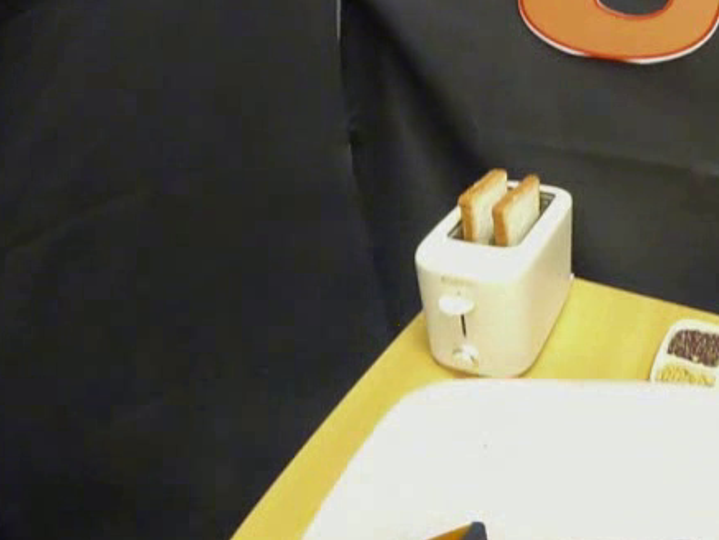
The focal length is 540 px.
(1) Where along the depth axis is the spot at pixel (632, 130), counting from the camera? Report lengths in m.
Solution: Roughly 0.606 m.
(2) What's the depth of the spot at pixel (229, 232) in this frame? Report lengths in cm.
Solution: Maybe 77.2 cm.
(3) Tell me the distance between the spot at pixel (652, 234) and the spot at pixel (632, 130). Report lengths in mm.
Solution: Somewhere around 172 mm.
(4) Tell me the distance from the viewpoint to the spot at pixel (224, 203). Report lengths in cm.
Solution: Roughly 75.1 cm.
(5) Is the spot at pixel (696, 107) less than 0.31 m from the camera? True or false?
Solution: false
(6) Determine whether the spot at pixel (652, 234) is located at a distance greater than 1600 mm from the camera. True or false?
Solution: false
